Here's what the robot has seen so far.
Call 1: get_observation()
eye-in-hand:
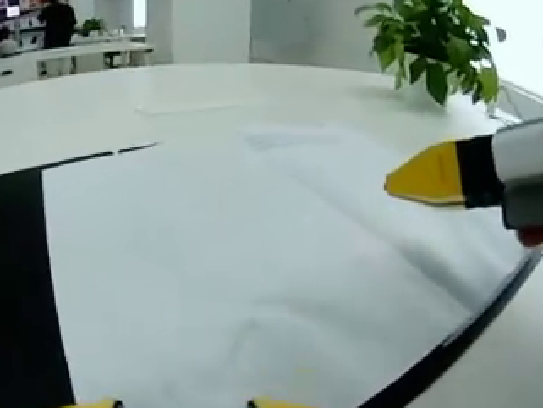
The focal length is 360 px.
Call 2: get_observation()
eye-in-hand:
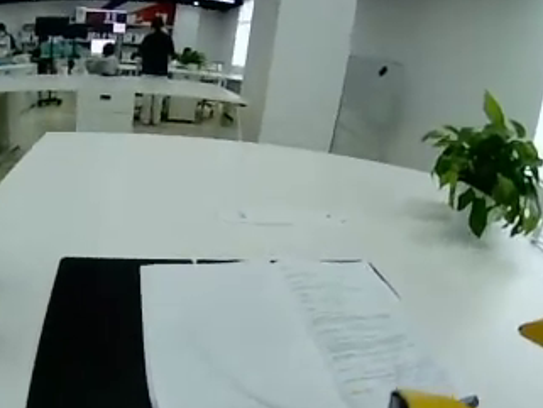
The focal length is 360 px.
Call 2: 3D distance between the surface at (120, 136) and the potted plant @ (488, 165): 107 cm.
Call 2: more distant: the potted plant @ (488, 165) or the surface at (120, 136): The surface at (120, 136).
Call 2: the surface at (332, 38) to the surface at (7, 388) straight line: 318 cm.
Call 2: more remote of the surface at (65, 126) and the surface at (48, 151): The surface at (65, 126).
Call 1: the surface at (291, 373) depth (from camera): 13 cm.
